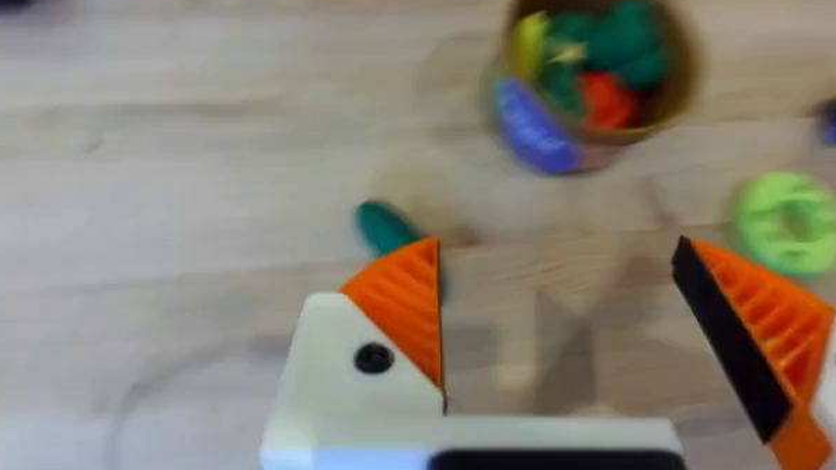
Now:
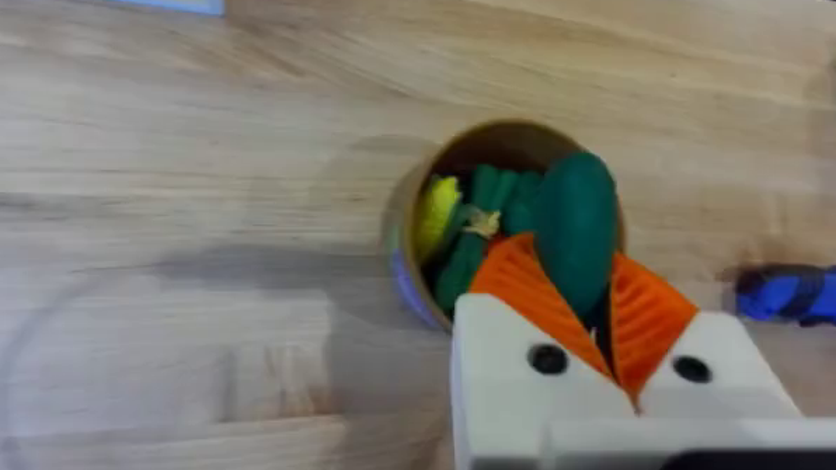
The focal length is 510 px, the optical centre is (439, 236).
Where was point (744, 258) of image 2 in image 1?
[828, 94]
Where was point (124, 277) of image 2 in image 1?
[295, 150]
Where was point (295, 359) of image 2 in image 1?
[436, 204]
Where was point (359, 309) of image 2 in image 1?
[482, 162]
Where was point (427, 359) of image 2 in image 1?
[546, 199]
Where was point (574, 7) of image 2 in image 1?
out of view
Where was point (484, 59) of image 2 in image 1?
out of view
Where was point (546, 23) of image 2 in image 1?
out of view
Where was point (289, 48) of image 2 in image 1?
out of view
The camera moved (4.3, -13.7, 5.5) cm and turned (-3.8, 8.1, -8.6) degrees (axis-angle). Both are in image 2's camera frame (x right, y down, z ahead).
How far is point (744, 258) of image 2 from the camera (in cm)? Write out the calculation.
Match in image 1: (828, 94)
Lens distortion: small
With the camera's turn undone = (828, 94) rotated by (3.8, -8.1, 8.6) degrees = (747, 123)
Shift in y = 123 − 258 = -135 px
Pixels from centre = 123 − 236 = -113 px
Depth = (focal length × move down − pixels from centre × move ahead) ÷ shift = (510 × (-13.7) − (-113) × 5.5) ÷ (-135) = (-6987 − (-621.5)) ÷ (-135) = -6365.5 ÷ (-135) = 47.2 cm
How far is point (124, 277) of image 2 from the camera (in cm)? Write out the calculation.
Match in image 1: (295, 150)
Lens distortion: small
With the camera's turn undone = (295, 150) rotated by (3.8, -8.1, 8.6) degrees = (229, 82)
Shift in y = 82 − 277 = -195 px
Pixels from centre = 82 − 236 = -154 px
Depth = (focal length × move down − pixels from centre × move ahead) ÷ shift = (510 × (-13.7) − (-154) × 5.5) ÷ (-195) = (-6987 − (-847)) ÷ (-195) = -6140 ÷ (-195) = 31.5 cm
